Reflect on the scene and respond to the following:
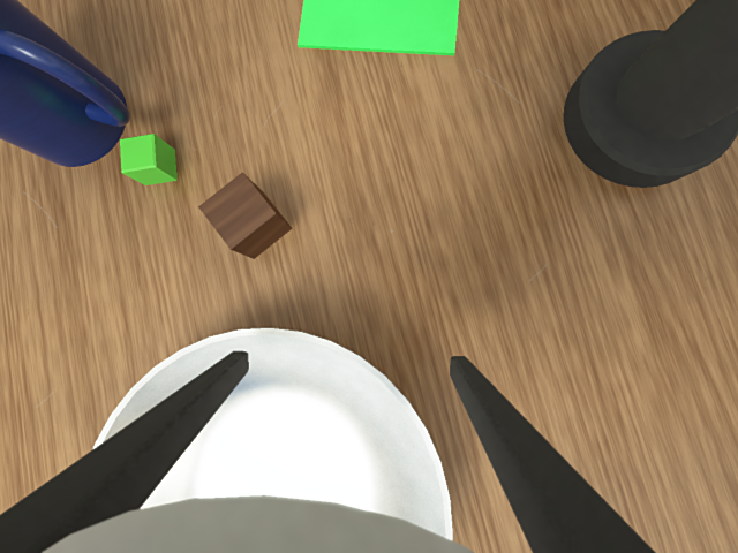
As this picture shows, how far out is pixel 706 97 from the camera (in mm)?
147

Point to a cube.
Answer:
(148,159)

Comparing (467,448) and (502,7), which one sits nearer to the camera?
(467,448)

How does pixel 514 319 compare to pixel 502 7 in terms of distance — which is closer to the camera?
pixel 514 319

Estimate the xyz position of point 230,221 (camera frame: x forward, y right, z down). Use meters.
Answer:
(0.178, -0.076, -0.030)

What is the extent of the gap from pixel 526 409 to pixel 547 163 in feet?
0.493

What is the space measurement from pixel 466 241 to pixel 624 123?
0.107m

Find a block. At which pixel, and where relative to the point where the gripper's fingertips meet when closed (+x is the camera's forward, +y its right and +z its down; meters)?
[245, 217], offset (0.027, -0.058, -0.073)

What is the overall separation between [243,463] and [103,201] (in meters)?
0.193

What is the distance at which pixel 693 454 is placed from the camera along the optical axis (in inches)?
7.12

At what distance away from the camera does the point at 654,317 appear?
0.190 meters

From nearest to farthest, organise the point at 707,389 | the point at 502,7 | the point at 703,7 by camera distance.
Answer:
the point at 703,7 < the point at 707,389 < the point at 502,7

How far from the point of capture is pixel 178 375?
170 millimetres

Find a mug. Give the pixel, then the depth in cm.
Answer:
(51,103), 17.9 cm

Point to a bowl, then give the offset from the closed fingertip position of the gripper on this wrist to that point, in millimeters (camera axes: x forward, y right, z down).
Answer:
[299,430], offset (39, -31, 49)

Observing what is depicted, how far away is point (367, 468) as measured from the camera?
0.185 m

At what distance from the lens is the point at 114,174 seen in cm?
22.0

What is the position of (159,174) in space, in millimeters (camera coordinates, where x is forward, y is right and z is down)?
(205, -132, -64)

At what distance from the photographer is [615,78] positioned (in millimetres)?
187

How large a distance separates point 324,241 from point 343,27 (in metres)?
0.147

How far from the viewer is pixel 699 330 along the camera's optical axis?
0.617 ft
